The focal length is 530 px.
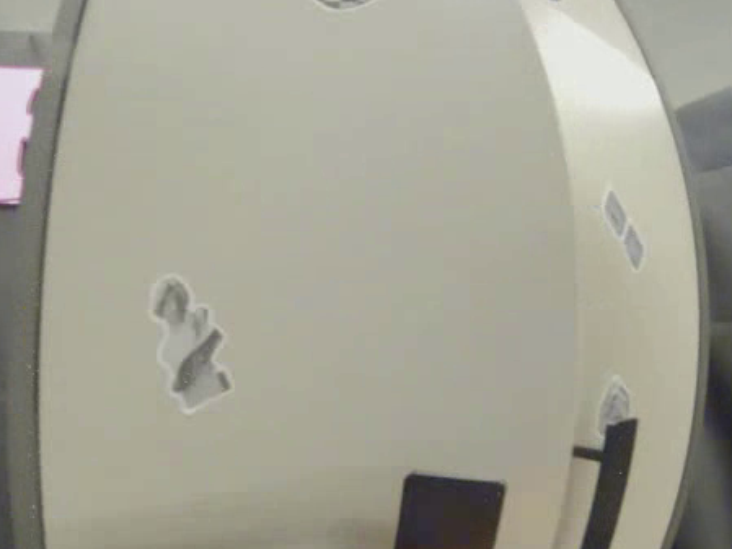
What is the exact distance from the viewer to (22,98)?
2.375 ft

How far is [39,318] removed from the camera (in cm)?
23.7

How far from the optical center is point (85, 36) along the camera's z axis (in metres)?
0.278

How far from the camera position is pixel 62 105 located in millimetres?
262

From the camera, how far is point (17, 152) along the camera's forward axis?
707mm

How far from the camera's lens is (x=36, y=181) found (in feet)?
0.816

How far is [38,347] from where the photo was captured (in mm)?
233
